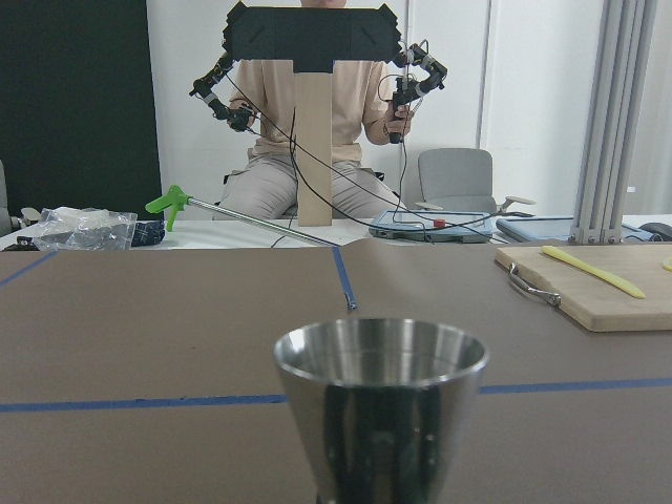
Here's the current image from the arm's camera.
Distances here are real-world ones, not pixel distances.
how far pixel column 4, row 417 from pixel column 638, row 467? 393 millimeters
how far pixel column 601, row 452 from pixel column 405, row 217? 1013 millimeters
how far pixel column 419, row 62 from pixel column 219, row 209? 654 millimeters
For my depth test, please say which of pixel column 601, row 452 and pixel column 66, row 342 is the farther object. pixel column 66, row 342
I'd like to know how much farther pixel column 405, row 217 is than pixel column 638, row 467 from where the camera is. 1003 millimeters
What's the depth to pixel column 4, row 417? 320 millimeters
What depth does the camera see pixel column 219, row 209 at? 1166 millimeters
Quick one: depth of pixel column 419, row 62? 1297 millimeters
